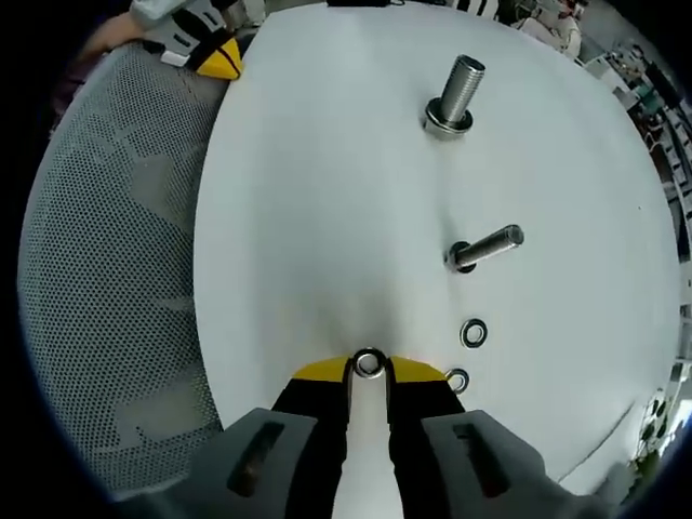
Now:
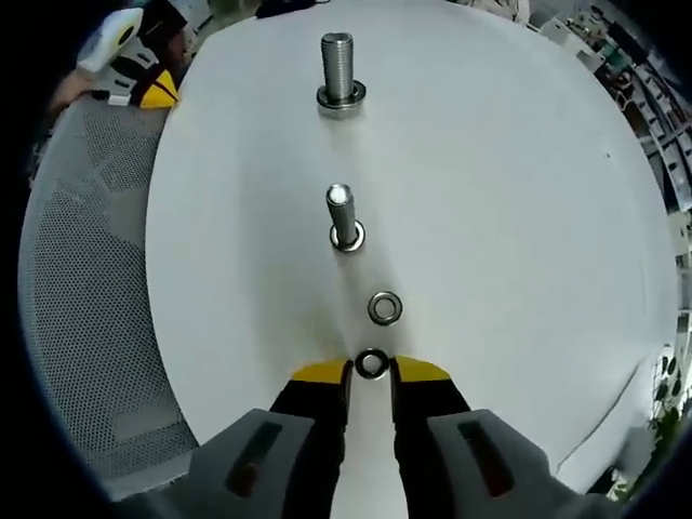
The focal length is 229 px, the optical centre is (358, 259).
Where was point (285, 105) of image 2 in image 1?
[382, 108]
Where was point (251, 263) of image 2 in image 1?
[347, 274]
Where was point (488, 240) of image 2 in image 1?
[548, 281]
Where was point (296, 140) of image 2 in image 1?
[399, 150]
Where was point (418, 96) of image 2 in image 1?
[504, 132]
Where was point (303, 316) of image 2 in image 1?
[398, 335]
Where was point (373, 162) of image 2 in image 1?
[472, 193]
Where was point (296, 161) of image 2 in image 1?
[401, 174]
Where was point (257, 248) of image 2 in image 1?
[356, 259]
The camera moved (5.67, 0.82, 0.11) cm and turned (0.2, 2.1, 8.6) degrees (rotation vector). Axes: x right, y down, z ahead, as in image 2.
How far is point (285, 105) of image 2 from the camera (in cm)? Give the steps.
Match in image 1: (382, 108)
Lens distortion: too large to triangulate
Depth ≈ 15.3 cm
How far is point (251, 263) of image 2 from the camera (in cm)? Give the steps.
Match in image 1: (347, 274)
Lens distortion: too large to triangulate
Depth ≈ 13.0 cm
